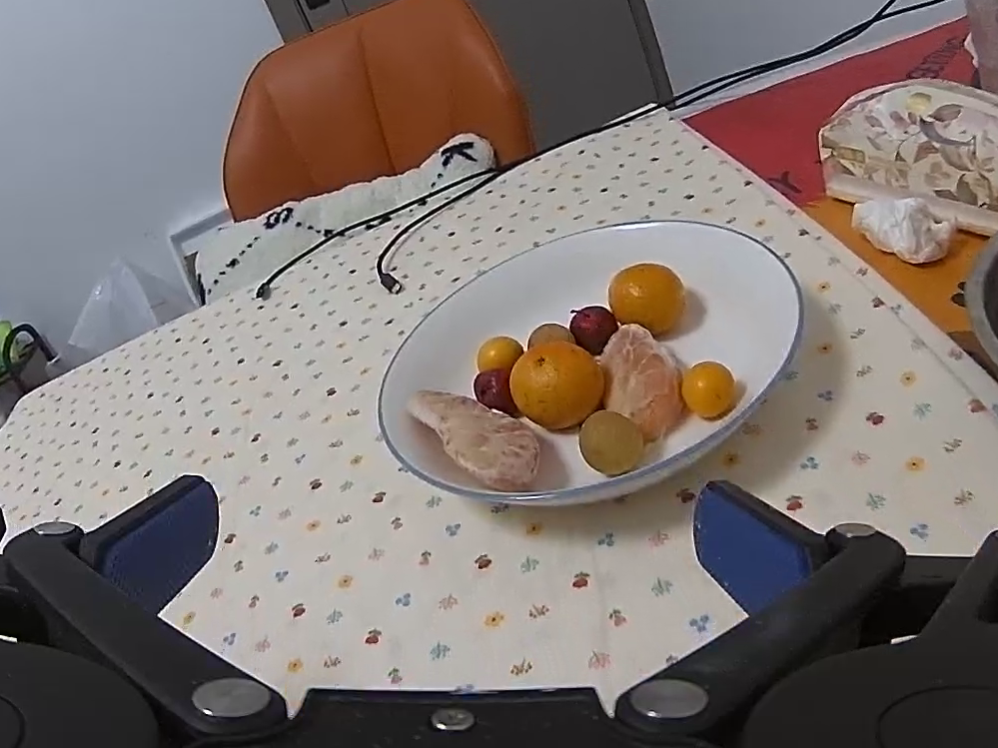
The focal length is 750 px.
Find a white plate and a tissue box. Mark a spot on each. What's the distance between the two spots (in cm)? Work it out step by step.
White plate: pixel (743, 297), depth ≈ 34.7 cm
Tissue box: pixel (977, 152), depth ≈ 31.8 cm
Offset across the image ≈ 15.4 cm
Depth offset = 34.7 - 31.8 = 2.9 cm
Total distance = √(offset across the image² + depth offset²) = √(15.4² + 2.9²) = 15.7 cm
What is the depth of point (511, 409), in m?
0.362
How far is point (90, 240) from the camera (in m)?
1.840
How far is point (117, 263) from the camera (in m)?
1.729
